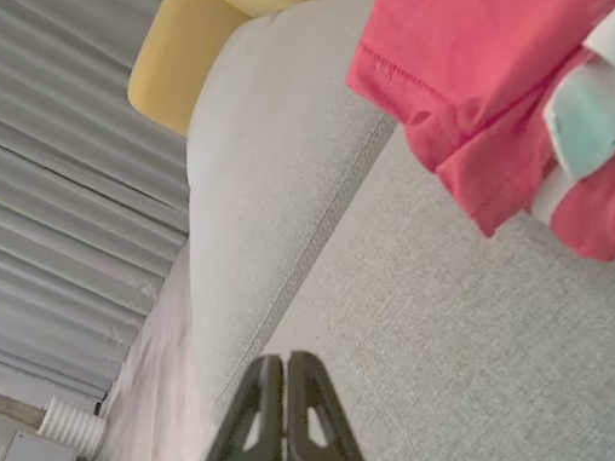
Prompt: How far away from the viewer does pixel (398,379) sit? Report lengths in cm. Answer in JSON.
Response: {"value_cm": 24}

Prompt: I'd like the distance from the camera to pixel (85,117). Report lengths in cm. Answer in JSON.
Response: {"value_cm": 353}

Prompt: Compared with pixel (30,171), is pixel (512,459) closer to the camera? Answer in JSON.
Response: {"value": true}

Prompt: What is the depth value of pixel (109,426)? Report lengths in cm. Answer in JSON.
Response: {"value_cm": 326}

